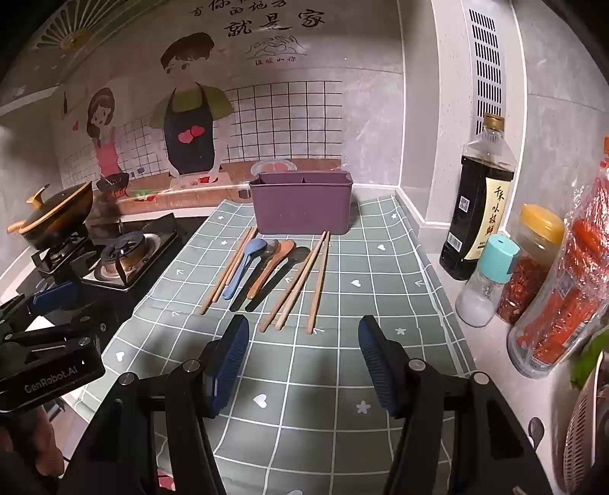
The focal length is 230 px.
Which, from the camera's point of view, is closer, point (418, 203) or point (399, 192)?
point (418, 203)

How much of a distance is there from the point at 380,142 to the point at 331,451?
569 mm

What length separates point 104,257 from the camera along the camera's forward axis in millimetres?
363

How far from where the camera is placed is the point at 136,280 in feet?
1.13

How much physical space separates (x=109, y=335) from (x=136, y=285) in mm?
114

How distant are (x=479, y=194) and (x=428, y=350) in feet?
0.71

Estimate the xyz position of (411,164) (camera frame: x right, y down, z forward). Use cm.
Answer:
(23.0, -20.0, 43.4)

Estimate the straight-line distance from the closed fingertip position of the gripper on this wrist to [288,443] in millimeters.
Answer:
131

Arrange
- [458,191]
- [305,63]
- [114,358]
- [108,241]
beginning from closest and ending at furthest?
[114,358]
[458,191]
[305,63]
[108,241]

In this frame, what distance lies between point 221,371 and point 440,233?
413 millimetres

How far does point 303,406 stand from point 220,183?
0.57m

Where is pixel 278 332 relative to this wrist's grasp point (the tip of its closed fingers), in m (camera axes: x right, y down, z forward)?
(-0.031, 0.051, 0.138)

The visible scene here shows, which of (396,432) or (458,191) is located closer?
(396,432)

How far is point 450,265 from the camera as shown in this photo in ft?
1.10

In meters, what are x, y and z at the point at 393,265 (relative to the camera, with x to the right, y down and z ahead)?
(0.148, 0.010, 0.369)

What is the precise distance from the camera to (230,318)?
0.950ft

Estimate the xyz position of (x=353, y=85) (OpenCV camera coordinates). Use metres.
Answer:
(0.110, -0.384, 0.409)

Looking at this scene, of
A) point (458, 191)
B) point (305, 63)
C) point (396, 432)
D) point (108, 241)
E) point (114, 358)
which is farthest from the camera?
point (108, 241)

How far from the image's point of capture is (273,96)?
1.454 ft

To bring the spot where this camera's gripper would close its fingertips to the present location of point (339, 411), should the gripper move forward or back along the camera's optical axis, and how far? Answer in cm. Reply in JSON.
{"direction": "forward", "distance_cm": 5.6}

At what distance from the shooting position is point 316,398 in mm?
198

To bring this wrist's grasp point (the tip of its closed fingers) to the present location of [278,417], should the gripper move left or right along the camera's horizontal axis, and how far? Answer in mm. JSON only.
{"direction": "left", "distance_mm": 24}

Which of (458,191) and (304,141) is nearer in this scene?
(458,191)

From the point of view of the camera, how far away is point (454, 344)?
0.22 metres

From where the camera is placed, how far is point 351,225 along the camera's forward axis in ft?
1.59

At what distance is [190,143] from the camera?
1.711 feet

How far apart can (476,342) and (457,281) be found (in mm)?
127
